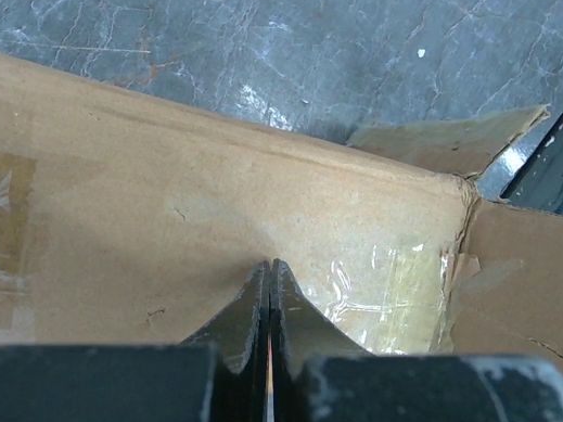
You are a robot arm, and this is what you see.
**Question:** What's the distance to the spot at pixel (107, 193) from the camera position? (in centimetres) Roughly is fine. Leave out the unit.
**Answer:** 13

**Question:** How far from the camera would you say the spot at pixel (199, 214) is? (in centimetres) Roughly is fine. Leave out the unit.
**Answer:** 14

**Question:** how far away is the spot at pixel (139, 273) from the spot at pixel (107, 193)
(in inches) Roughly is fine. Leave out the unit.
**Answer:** 1

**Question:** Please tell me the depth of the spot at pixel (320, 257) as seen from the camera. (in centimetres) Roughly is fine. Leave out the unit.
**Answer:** 16

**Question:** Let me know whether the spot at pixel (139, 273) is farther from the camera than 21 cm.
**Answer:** nope

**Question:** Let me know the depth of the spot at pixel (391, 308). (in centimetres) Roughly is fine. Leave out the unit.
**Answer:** 17

